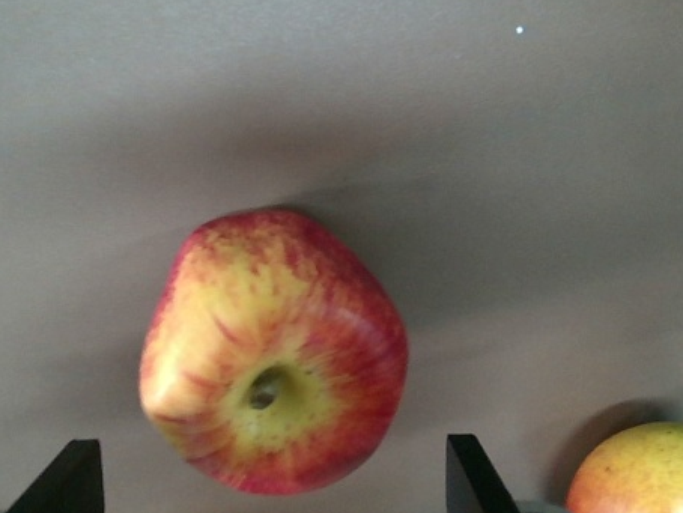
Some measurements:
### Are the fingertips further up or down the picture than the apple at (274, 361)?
down

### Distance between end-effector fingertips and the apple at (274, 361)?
41 mm

